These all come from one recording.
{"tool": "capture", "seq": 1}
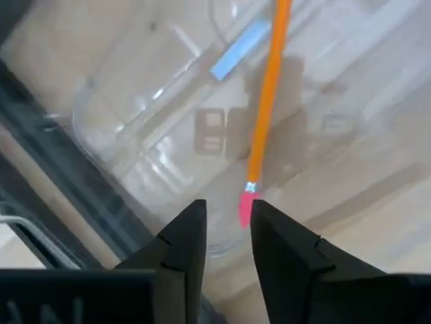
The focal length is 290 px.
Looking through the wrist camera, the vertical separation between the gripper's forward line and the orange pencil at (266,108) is 1 in up.
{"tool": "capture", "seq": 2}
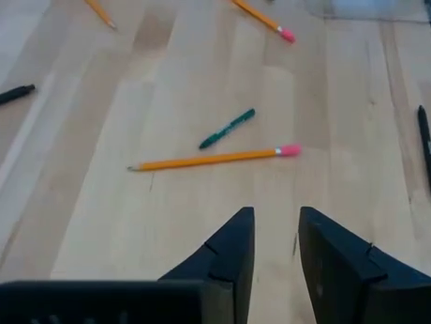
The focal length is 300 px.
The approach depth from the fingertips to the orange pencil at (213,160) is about 10 in.
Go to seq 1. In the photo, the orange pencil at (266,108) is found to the right of the gripper.
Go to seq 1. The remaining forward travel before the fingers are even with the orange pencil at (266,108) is 3 in.
